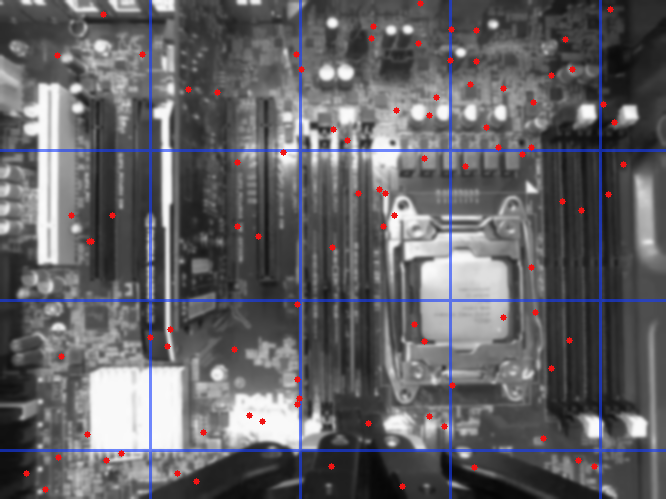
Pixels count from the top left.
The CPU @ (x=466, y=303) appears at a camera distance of twenty centimetres.
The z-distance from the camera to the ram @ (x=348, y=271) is twenty-one centimetres.
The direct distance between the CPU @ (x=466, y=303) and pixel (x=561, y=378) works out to six centimetres.
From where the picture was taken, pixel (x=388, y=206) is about twenty-one centimetres away.
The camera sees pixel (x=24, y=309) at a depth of twenty centimetres.
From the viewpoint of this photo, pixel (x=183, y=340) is fifteen centimetres away.
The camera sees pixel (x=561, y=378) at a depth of twenty centimetres.
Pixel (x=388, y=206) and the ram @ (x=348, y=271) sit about four centimetres from each other.
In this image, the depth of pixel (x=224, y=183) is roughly nineteen centimetres.
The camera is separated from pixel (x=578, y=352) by twenty centimetres.
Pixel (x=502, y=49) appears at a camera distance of twenty-one centimetres.
